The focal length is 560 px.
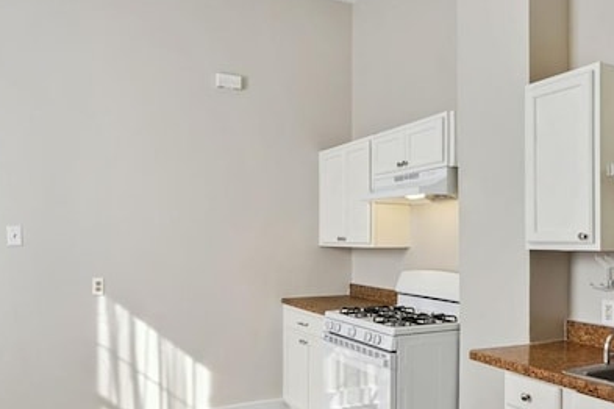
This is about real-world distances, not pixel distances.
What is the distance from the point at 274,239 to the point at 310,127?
37.9 inches

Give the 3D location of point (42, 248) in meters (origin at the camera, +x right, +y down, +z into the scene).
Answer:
(-1.69, 0.29, 3.66)

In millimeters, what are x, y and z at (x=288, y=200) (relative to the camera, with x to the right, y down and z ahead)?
(-144, -25, 4452)

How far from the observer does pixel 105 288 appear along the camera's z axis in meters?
3.81

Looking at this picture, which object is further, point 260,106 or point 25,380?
point 260,106

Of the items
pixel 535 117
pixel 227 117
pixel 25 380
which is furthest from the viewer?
pixel 227 117

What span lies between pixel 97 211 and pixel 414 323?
224 cm

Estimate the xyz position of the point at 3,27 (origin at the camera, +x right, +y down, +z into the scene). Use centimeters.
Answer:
(-189, -110, 367)

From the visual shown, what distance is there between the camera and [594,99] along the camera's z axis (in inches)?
87.5

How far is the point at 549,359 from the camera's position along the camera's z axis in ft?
7.17

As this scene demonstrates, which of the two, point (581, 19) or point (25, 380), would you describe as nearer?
point (581, 19)

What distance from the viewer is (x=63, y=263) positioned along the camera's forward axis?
370 cm

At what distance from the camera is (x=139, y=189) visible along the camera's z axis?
3953mm

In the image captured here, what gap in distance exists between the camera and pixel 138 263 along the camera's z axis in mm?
3909

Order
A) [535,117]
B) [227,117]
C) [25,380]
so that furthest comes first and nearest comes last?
[227,117] → [25,380] → [535,117]

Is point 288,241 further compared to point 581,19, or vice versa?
point 288,241

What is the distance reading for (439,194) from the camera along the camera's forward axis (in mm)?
3118

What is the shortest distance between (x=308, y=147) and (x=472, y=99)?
1.80 meters

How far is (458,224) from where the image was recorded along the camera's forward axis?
3313mm

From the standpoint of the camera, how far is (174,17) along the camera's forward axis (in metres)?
4.15

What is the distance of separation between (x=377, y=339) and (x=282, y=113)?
2.19m

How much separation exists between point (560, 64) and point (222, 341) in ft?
9.46

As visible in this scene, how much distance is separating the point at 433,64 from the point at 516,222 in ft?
4.89
